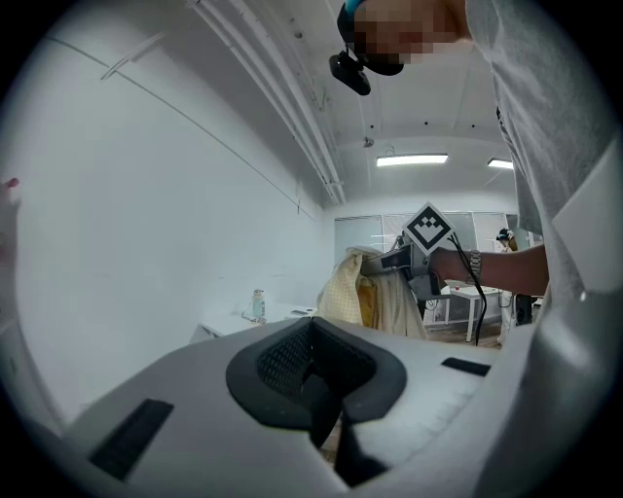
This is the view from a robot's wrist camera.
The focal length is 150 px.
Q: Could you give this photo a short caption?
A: A person in a white-walled room uses a hand-held device near some pale yellow and cream fabric.
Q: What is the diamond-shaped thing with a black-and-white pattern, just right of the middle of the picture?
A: A square fiducial marker
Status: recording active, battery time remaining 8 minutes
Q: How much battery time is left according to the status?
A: 8 minutes
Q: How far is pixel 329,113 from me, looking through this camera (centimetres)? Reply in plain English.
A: Approximately 210.8 cm.
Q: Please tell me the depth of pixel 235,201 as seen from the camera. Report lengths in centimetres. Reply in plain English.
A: Its depth is about 117.2 cm.
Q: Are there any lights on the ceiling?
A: Yes, there are bright lights on the ceiling.
